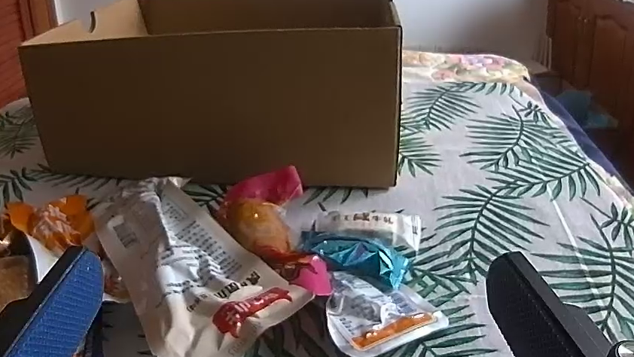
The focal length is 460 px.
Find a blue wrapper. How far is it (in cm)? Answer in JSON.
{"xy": [359, 255], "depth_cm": 24.3}
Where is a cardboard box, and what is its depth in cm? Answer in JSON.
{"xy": [213, 82], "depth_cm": 31.6}
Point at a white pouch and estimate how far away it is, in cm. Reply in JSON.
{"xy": [204, 296], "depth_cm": 20.4}
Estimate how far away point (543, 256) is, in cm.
25.1
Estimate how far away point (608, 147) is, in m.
1.462
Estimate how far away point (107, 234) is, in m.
0.262
